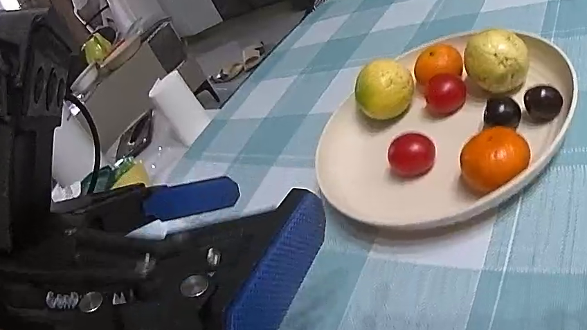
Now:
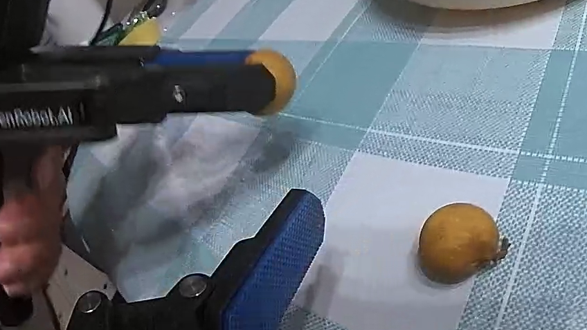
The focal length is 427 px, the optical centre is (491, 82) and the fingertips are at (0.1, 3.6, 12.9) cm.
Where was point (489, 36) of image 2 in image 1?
[428, 249]
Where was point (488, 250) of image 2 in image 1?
out of view
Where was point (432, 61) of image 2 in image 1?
[381, 277]
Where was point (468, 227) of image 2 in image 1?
out of view
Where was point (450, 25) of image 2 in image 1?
[394, 238]
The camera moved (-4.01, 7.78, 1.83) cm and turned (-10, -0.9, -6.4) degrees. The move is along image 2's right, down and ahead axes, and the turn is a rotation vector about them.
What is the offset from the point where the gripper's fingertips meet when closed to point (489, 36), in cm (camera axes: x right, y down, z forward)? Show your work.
Same point in image 1: (428, 249)
Lens distortion: too large to triangulate
Depth by eye ≈ 22.9 cm
Right of the camera = (x − centre x) × depth / focal length = (489 − 491) × 22.9 / 427 = -0.1 cm
Down from the camera = (y − centre y) × depth / focal length = (36 − 82) × 22.9 / 427 = -2.5 cm
From the fingertips = (right, down, depth) − fingertips = (-0.1, -2.5, 22.9) − (0.1, 3.6, 12.9) = (-0.2, -6.1, 10.0) cm
If I closed now, would that point be between the fingertips? no
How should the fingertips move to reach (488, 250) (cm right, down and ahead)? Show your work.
Same point in image 1: out of view, so can't triangulate
Depth by eye ≈ 12.8 cm
Right of the camera ≈ -0.1 cm
Down from the camera ≈ 5.3 cm
From the fingertips = (right, down, depth) − fingertips = (-0.1, 5.3, 12.8) − (0.1, 3.6, 12.9) = (-0.2, 1.7, -0.1) cm
If I closed now, would that point be between the fingertips? maybe
